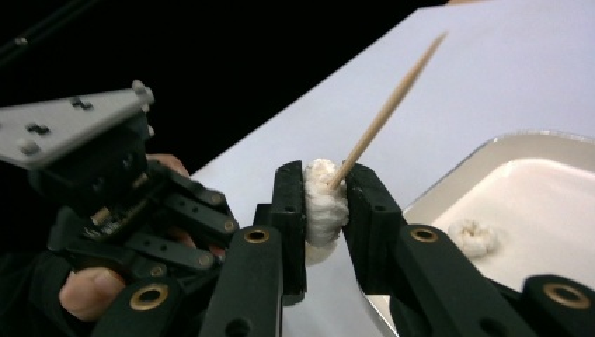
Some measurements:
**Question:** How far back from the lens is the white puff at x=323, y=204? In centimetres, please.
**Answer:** 8.9 cm.

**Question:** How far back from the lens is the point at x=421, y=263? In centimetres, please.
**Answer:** 6.1 cm.

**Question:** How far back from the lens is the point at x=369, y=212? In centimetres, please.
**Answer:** 7.7 cm.

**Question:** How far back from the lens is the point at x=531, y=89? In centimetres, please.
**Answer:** 24.4 cm.

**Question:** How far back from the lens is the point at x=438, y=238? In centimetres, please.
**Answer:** 6.9 cm.

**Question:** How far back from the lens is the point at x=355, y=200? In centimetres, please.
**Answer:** 8.8 cm.

